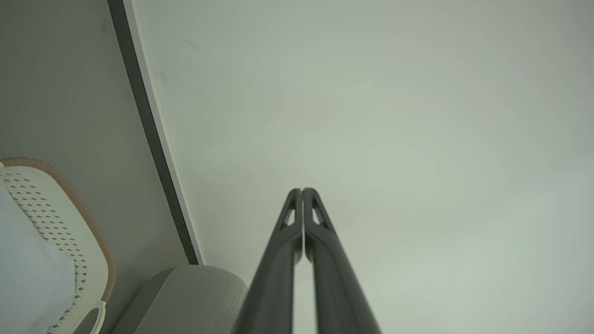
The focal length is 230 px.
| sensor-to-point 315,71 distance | 58.6 centimetres |
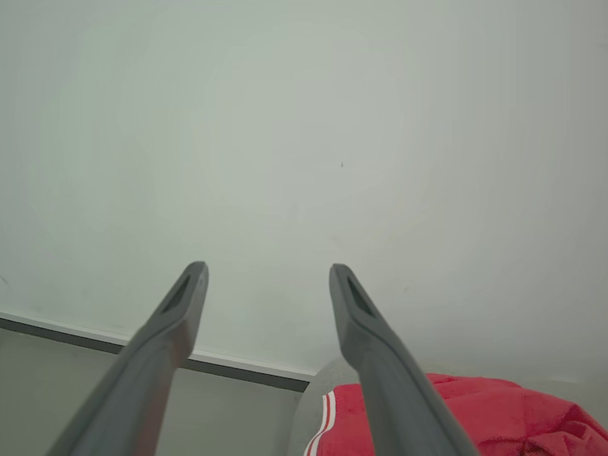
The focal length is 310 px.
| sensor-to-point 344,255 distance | 66.8 centimetres |
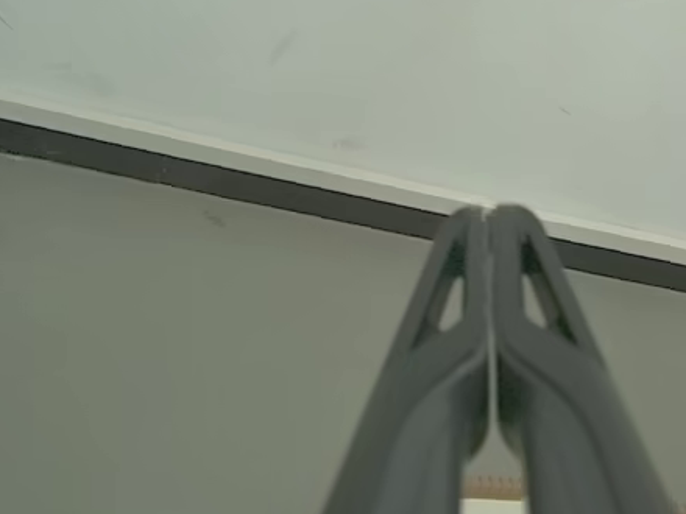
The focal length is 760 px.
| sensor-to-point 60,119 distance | 78.2 centimetres |
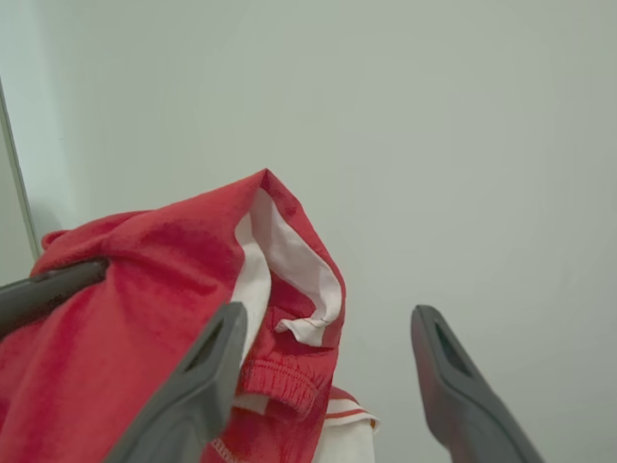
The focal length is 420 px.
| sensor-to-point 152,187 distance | 86.9 centimetres |
